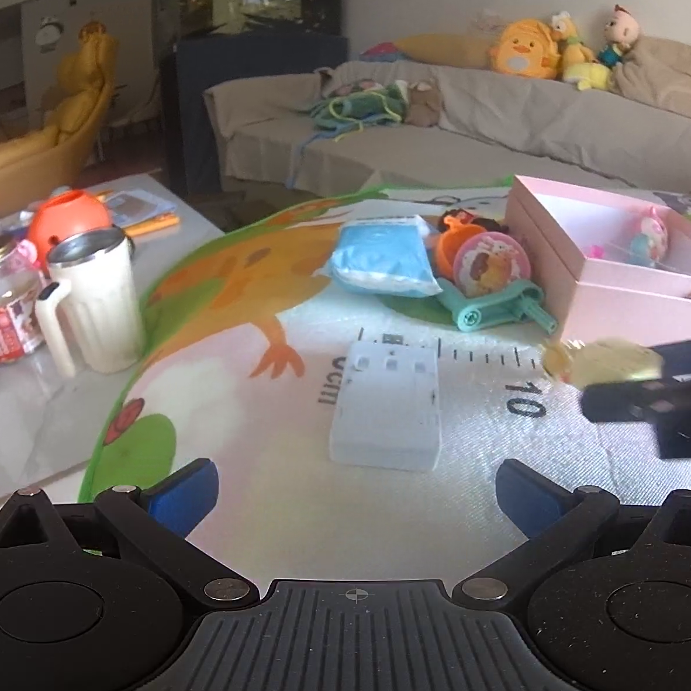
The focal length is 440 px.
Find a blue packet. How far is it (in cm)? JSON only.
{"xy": [381, 256], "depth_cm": 28.2}
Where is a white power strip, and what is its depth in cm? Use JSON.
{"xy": [387, 414], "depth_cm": 21.9}
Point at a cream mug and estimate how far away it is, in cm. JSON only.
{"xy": [92, 269], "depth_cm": 34.9}
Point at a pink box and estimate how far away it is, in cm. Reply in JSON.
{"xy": [595, 298], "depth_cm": 24.0}
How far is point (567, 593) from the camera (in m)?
0.055
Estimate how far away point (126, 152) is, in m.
3.095
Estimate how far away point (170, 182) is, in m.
2.035
